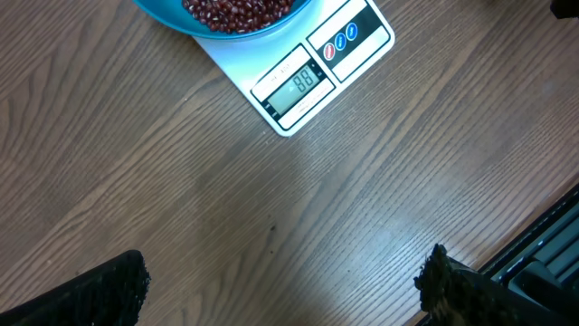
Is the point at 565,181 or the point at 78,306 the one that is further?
the point at 565,181

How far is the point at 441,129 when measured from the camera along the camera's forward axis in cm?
31.7

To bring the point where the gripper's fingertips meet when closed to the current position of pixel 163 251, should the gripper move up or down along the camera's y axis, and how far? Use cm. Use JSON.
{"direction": "down", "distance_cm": 6.2}

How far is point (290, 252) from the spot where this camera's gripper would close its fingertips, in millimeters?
240

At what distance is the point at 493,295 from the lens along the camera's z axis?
0.067 meters

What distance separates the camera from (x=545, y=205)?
1.087ft

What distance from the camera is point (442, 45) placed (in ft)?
1.004

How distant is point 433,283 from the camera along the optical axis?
0.094 m

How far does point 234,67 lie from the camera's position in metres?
0.280

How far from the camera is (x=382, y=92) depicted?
0.310 metres

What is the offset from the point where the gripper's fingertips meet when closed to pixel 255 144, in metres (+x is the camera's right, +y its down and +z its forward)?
(-0.036, -0.054, 0.216)

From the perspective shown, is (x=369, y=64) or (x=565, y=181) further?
(x=565, y=181)

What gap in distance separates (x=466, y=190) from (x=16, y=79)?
1.603ft

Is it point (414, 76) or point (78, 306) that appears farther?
point (414, 76)

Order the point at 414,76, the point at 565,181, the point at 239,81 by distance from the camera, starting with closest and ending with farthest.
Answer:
1. the point at 239,81
2. the point at 414,76
3. the point at 565,181

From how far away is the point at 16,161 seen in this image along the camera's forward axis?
30.4 cm

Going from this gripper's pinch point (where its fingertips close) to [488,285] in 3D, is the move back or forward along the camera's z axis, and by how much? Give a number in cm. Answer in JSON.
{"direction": "back", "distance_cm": 2.5}

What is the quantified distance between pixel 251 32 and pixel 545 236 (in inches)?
15.02

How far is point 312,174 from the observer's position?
1.041 feet

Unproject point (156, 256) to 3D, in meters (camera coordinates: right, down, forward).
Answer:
(-0.148, 0.102, 0.322)

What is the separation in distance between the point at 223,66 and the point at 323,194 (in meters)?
0.165

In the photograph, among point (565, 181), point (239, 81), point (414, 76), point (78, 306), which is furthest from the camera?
point (565, 181)

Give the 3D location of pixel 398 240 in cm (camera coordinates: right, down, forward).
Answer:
(12.2, 8.6, 33.0)

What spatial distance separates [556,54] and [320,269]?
345mm

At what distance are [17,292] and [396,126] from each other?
45.2 centimetres

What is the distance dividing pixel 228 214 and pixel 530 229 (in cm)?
34.3

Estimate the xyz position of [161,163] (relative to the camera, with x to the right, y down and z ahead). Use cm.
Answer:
(-13.6, 0.0, 31.0)
